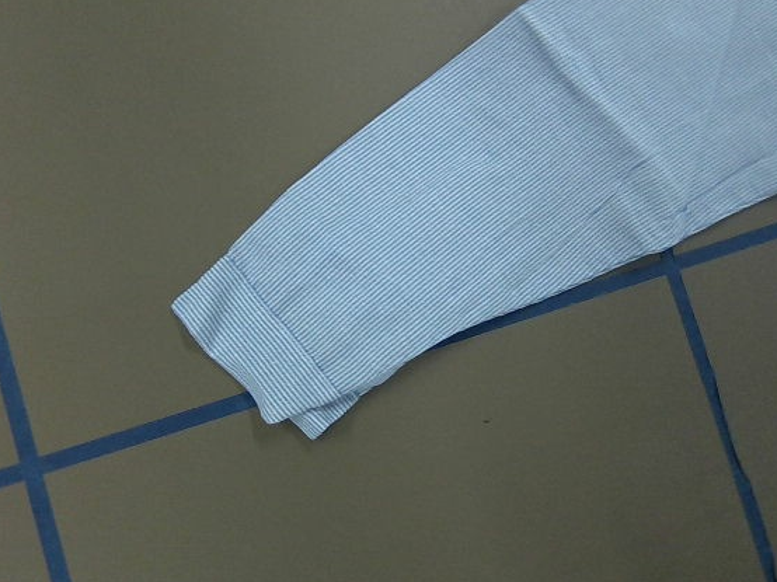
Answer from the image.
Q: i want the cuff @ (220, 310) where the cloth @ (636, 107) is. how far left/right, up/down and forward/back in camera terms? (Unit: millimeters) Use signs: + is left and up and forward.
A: [-259, 131, 45]
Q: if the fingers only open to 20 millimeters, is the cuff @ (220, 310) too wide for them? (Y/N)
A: Y
